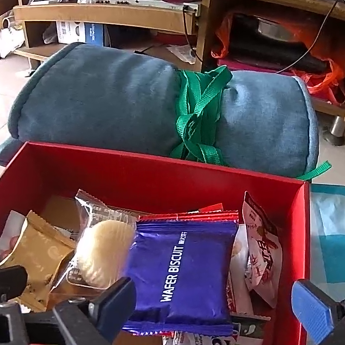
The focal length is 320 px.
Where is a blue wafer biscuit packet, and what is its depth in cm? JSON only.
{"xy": [184, 271], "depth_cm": 19.9}
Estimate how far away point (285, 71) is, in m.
0.75
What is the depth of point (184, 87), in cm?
36.7
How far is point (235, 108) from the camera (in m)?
0.36
